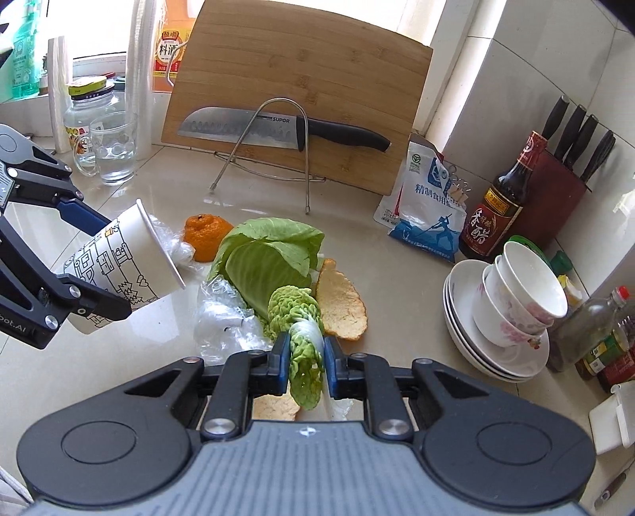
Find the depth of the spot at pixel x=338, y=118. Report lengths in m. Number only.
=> 0.366
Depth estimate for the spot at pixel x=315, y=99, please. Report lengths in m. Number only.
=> 0.354
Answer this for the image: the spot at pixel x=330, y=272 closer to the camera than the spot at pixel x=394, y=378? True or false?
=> false
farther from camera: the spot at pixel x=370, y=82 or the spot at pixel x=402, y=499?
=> spot at pixel x=370, y=82
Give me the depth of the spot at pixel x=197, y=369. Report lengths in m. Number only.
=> 0.083
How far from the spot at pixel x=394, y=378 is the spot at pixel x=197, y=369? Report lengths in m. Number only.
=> 0.060
